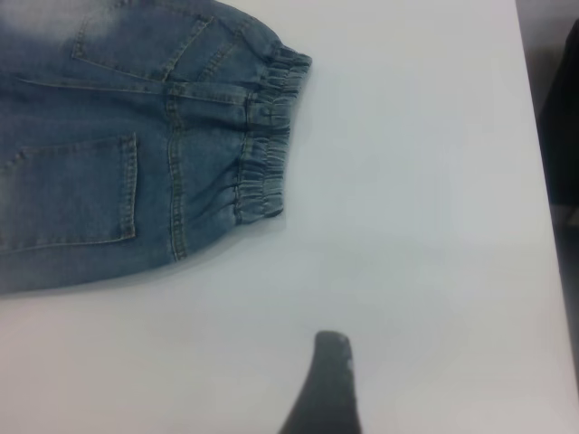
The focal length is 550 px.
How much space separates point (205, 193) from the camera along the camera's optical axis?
0.48m

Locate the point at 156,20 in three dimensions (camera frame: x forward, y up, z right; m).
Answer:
(0.559, 0.203, -0.129)

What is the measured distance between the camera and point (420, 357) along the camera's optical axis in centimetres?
41.8

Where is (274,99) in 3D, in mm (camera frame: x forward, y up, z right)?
(533, 119, -10)

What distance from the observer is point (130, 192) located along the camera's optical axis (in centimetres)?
48.5

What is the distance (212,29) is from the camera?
0.57 metres

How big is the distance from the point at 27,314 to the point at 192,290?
0.13 meters

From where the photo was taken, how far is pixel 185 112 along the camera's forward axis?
1.714ft

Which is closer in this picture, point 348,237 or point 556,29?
point 348,237

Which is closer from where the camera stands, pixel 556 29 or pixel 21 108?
pixel 21 108

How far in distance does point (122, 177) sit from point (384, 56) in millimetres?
302

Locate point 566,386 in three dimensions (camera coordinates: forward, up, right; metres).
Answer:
(0.408, -0.121, 0.207)

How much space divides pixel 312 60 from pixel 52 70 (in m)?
0.26

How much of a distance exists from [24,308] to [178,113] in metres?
0.22

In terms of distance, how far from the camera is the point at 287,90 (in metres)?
0.54

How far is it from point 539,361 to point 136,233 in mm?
332

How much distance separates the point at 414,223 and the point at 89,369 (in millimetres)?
288

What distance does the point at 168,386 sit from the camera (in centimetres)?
40.6

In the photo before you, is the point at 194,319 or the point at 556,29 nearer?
the point at 194,319

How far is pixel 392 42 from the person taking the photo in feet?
1.98

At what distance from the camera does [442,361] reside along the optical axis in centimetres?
41.7
